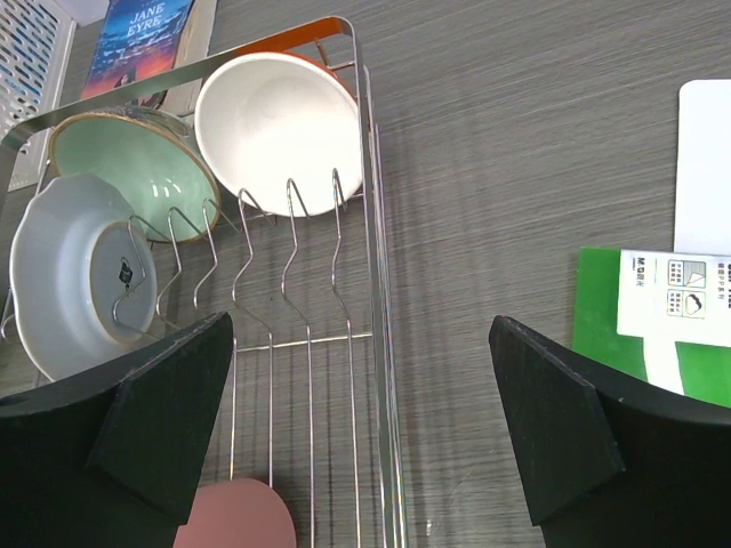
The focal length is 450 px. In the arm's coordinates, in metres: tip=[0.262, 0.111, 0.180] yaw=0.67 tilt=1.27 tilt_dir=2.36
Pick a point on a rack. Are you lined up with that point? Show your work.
Rack: pixel (377, 353)
Spot straight below the gripper: (450, 389)
Offset right in the picture ≈ -0.015 m
Offset up in the picture ≈ 0.004 m
Picture right, in the arm's axes = (cos(yaw), sin(yaw)) = (cos(0.67), sin(0.67)) = (0.784, 0.621)
Picture up, in the arm's axes = (-sin(yaw), cos(yaw)) = (-0.621, 0.784)
Move = offset right × picture right + offset up × picture up = -0.015 × (0.784, 0.621) + 0.004 × (-0.621, 0.784) = (-0.014, -0.006) m
Target = tip + move = (0.262, 0.111) + (-0.014, -0.006) = (0.248, 0.105) m
Length of the move = √((-0.014)² + (-0.006)²) = 0.015 m
Lined up (within 0.02 m)? 0.015 < 0.02, so yes
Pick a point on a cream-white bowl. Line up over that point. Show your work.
Cream-white bowl: pixel (77, 262)
Spot straight below the gripper: (450, 389)
Offset right in the picture ≈ -0.195 m
Offset up in the picture ≈ 0.064 m
Picture right, in the arm's axes = (cos(yaw), sin(yaw)) = (cos(0.67), sin(0.67)) = (0.784, 0.621)
Picture up, in the arm's axes = (-sin(yaw), cos(yaw)) = (-0.621, 0.784)
Move = offset right × picture right + offset up × picture up = -0.195 × (0.784, 0.621) + 0.064 × (-0.621, 0.784) = (-0.193, -0.071) m
Target = tip + move = (0.262, 0.111) + (-0.193, -0.071) = (0.069, 0.040) m
Length of the move = √((-0.193)² + (-0.071)²) = 0.206 m
Lined up already (within 0.02 m)? 0.206 ≥ 0.02, so no
